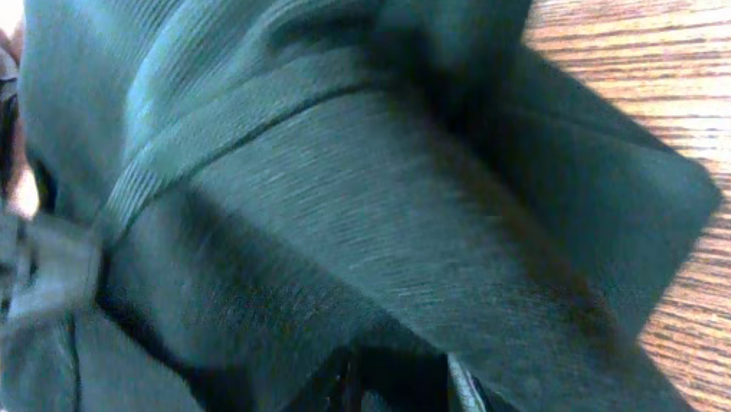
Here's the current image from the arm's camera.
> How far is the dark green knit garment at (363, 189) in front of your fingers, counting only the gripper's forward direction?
about 0.015 m
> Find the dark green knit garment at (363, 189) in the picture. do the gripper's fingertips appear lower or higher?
lower
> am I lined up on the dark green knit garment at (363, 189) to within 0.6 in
no
